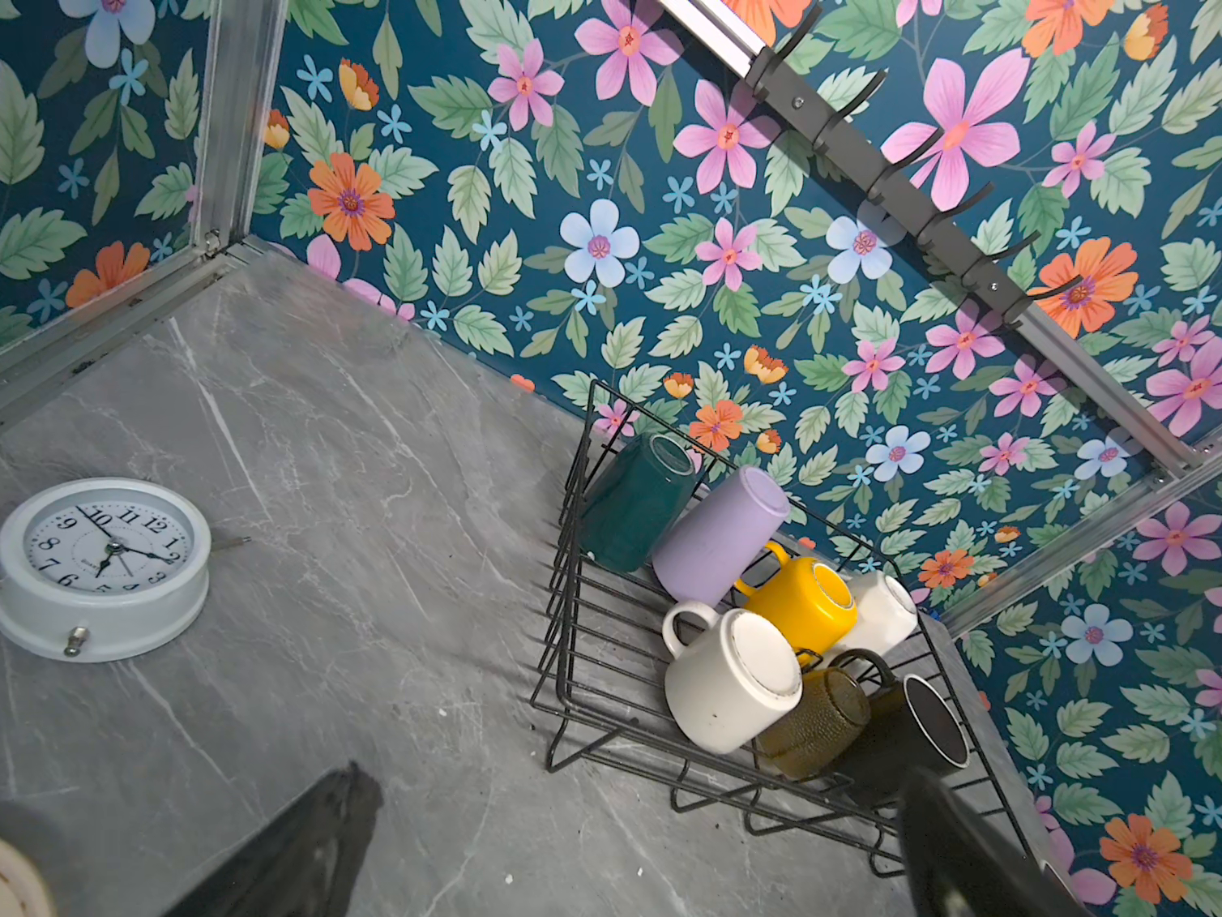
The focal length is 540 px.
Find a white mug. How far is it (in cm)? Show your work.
Pixel: (732, 677)
Edges: (667, 703), (777, 629)
Span in pixels = sqrt((777 - 667)^2 + (703 - 629)^2) = 133 px
Real span: about 10.6 cm
Depth = focal length * real span / span in pixels = 540 * 10.6 / 133 = 43.0 cm
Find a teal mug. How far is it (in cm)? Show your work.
Pixel: (640, 494)
Edges: (593, 558), (678, 441)
Span in pixels = sqrt((678 - 593)^2 + (558 - 441)^2) = 145 px
Real span: about 12.8 cm
Depth = focal length * real span / span in pixels = 540 * 12.8 / 145 = 47.7 cm
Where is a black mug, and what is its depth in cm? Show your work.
Pixel: (910, 738)
Edges: (838, 773), (951, 713)
Span in pixels = sqrt((951 - 838)^2 + (773 - 713)^2) = 128 px
Real span: about 11.5 cm
Depth = focal length * real span / span in pixels = 540 * 11.5 / 128 = 48.5 cm
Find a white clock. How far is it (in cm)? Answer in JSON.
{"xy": [100, 582], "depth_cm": 27.5}
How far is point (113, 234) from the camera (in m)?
0.471
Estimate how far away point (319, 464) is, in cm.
43.9
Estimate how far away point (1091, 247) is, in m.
0.606
